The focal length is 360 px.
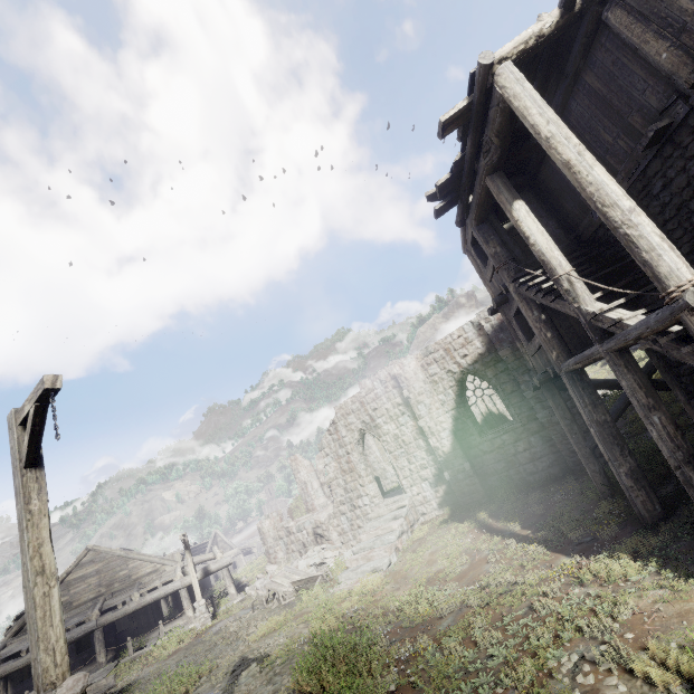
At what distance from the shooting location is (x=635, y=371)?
672 centimetres

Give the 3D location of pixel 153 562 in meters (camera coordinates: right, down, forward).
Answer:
(-12.36, 13.83, 22.92)

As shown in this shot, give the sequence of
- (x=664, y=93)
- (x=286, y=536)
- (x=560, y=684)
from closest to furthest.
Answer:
(x=560, y=684) → (x=664, y=93) → (x=286, y=536)

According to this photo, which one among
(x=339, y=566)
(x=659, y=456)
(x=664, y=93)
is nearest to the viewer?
(x=664, y=93)

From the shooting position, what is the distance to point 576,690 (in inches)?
176

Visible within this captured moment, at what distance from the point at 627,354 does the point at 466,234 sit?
692 centimetres

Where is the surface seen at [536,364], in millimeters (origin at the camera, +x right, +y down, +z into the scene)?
(5990, 566, 11162)

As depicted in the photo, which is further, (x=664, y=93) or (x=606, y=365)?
(x=606, y=365)

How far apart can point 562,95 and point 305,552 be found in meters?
24.1

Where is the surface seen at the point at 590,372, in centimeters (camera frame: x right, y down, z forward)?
(1817, 192, 2636)

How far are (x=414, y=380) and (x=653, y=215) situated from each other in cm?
1182

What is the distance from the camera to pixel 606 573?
21.3ft

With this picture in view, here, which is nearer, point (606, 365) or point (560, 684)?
point (560, 684)

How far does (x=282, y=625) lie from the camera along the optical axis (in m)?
12.7

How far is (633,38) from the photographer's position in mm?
6143

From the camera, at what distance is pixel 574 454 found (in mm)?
13834

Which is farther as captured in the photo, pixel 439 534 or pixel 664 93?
pixel 439 534

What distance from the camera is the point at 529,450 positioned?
1509 cm

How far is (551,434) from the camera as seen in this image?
564 inches

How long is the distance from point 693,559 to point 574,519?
192 inches

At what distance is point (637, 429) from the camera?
47.0 ft

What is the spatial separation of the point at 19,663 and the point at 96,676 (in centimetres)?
848

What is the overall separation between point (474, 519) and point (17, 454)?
14787mm
